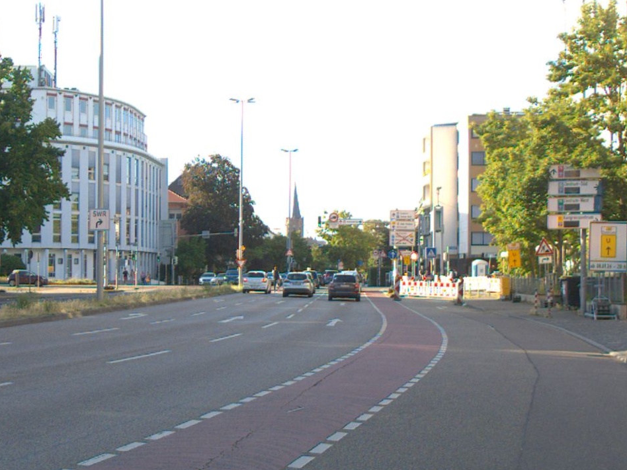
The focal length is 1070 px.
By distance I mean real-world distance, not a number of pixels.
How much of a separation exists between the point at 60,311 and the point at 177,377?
1639cm

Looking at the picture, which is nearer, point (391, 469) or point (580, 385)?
point (391, 469)

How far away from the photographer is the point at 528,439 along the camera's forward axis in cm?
1026

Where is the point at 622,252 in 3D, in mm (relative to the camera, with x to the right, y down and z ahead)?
(10215, 588, 36897)

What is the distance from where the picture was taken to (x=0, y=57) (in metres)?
70.1

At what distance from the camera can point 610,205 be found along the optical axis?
41975 millimetres

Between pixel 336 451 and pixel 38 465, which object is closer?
pixel 38 465

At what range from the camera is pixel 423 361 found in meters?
18.8

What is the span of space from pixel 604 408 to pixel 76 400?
602 centimetres

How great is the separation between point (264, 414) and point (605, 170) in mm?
29646

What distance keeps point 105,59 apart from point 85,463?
3124 cm

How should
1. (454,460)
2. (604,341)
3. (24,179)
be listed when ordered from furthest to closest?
(24,179), (604,341), (454,460)

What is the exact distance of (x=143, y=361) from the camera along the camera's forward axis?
17.0 meters

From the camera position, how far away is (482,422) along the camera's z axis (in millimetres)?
11138

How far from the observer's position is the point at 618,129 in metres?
41.7

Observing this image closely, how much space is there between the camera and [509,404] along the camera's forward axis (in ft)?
41.9

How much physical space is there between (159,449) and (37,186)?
60425 mm

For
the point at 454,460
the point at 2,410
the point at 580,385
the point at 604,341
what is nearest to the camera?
the point at 454,460

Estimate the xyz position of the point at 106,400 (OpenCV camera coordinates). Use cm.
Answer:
(-232, 177, 1178)

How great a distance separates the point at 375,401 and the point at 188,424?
3.01m

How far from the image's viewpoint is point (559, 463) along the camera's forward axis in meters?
8.90

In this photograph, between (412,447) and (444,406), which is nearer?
(412,447)

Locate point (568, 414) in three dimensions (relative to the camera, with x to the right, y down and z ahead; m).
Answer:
(2.78, 1.89, 12.08)
